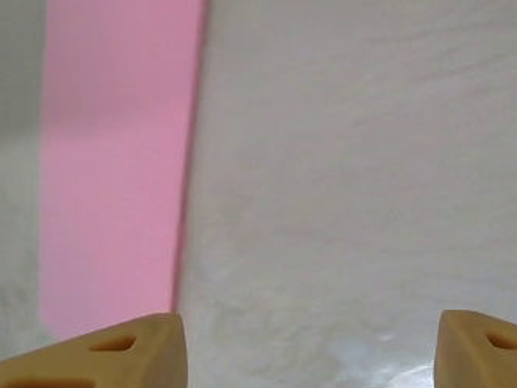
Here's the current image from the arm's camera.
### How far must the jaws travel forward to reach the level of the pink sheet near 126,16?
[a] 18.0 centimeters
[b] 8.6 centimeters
[a] 18.0 centimeters

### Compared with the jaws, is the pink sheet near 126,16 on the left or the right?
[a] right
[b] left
[b] left

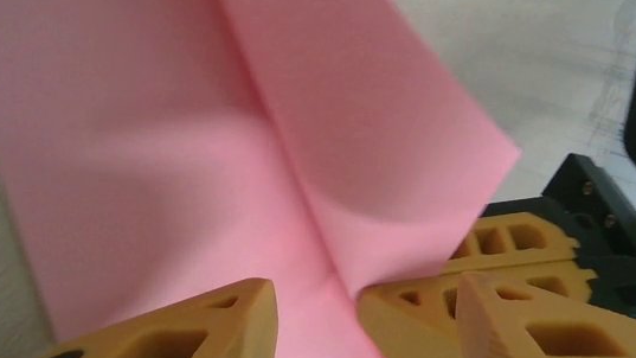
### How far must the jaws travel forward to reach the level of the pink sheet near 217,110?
1.8 centimeters

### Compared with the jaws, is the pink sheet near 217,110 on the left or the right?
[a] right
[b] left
[b] left

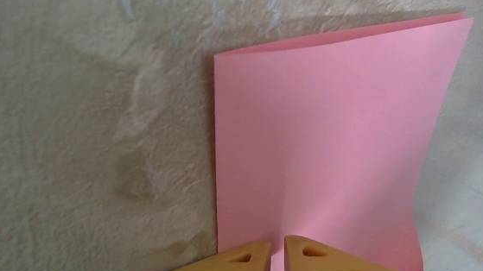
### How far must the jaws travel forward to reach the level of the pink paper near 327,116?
0.8 centimeters

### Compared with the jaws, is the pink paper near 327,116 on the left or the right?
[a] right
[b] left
[a] right

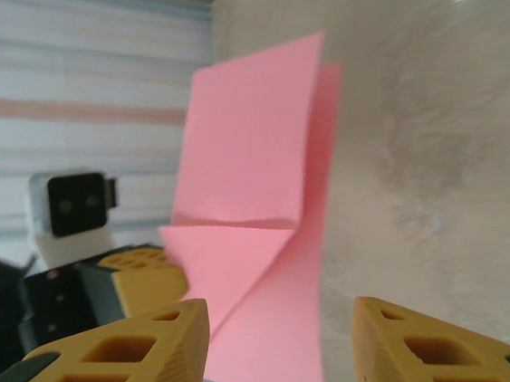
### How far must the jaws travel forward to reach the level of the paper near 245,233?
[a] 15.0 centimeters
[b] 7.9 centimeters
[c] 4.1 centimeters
[b] 7.9 centimeters

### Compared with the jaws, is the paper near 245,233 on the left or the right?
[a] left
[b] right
[a] left

